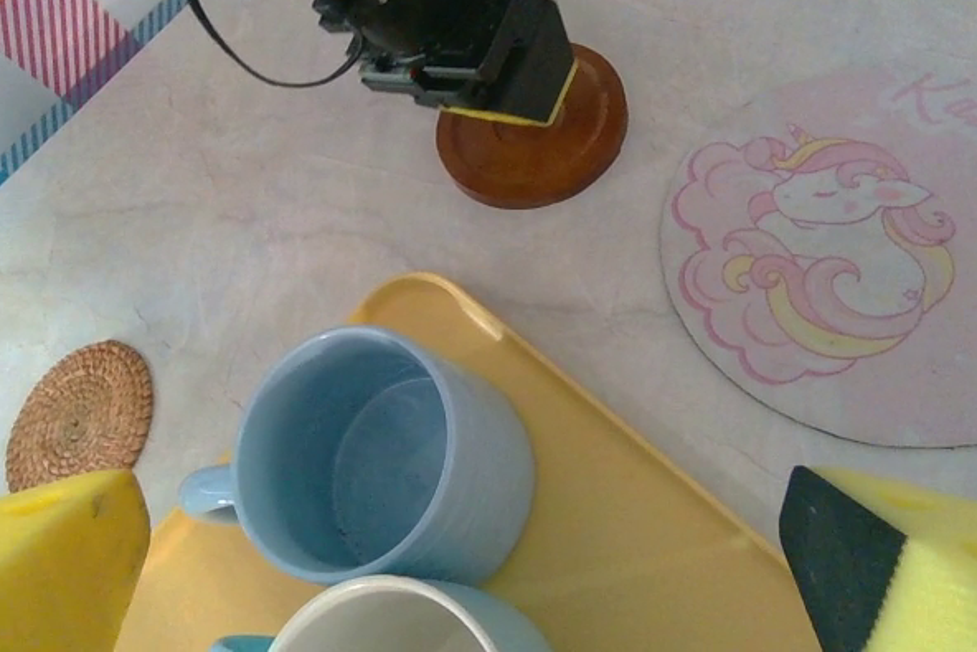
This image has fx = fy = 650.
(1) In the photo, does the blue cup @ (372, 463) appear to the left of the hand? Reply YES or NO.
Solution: YES
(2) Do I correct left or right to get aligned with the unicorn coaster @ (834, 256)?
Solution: Right, I think.
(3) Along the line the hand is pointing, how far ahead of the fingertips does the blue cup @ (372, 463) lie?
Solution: About 16.6 cm.
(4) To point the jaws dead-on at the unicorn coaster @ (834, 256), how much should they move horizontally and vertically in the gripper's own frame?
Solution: Move 16.4 cm right and 5.2 cm down.
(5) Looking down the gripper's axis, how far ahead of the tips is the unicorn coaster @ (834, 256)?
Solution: Around 18.7 cm forward.
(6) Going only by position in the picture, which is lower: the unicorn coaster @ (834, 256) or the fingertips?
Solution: The fingertips are lower in the picture.
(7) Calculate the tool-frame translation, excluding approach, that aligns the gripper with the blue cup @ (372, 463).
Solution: The gripper should go 4.2 cm left and 15.1 cm down.
